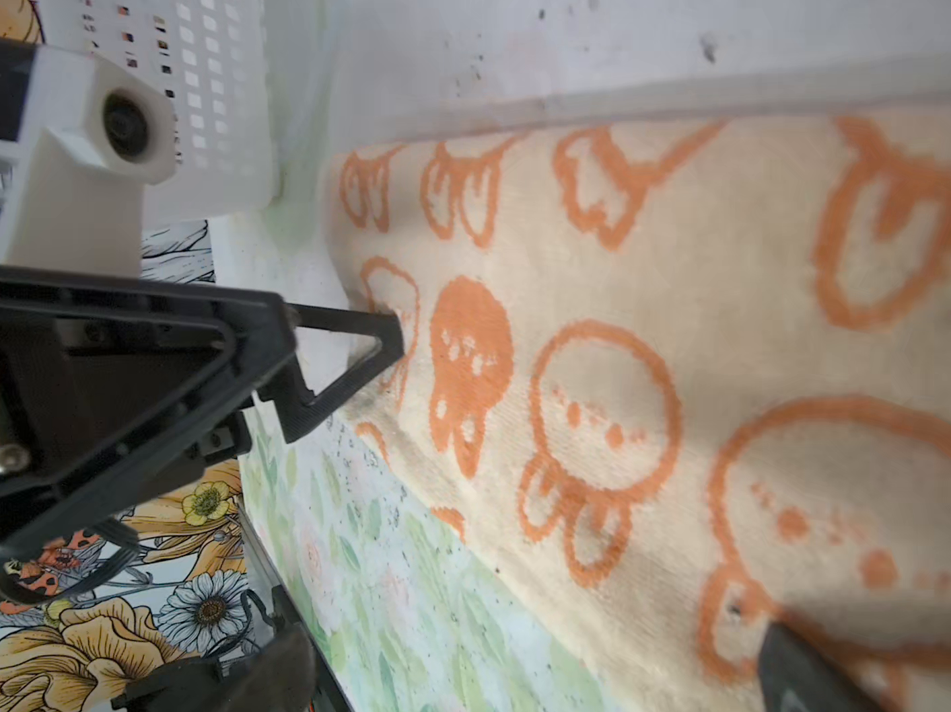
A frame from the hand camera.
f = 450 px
the white basket @ 167,19 is the destination; in depth from the camera, the cloth @ 795,366 goes farther
The white basket @ 167,19 is, relative to the gripper in this image, on the left.
To line up with the cloth @ 795,366, the gripper should sidestep right.
